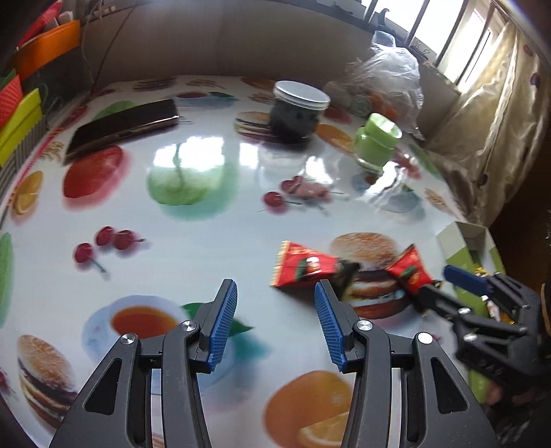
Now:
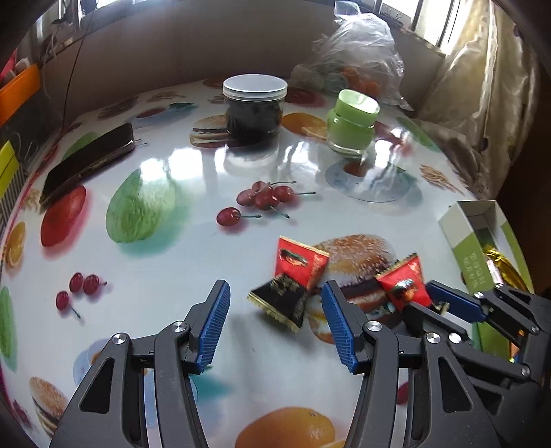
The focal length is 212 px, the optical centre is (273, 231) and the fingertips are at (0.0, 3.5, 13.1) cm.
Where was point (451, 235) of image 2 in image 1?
[447, 248]
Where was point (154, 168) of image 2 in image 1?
[199, 144]
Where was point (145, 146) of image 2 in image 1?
[188, 123]
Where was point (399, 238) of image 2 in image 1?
[405, 242]
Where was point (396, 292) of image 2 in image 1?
[404, 281]
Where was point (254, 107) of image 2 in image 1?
[298, 112]
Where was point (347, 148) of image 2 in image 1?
[368, 163]
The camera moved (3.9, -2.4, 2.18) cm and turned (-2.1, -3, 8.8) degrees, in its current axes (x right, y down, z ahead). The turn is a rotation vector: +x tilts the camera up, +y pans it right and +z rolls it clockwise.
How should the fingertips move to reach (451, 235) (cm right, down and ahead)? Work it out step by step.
Match in image 1: (447, 248)
Lens distortion: too large to triangulate
Estimated depth: about 16.6 cm
Right of the camera: about 19.0 cm
Down from the camera: about 0.4 cm
From the fingertips = (right, down, depth) - fingertips = (19.0, 0.4, 16.6) - (0.0, 3.5, 13.1) = (19.0, -3.1, 3.5) cm
Between the fingers? no
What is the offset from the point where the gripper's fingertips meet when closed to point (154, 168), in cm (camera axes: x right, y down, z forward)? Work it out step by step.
Match in image 1: (199, 144)
Lens distortion: too large to triangulate
Estimated depth: about 18.4 cm
Right of the camera: about -12.1 cm
Down from the camera: about -6.4 cm
From the fingertips = (right, down, depth) - fingertips = (-12.1, -6.4, 18.4) - (0.0, 3.5, 13.1) = (-12.1, -9.9, 5.3) cm
Between the fingers? no
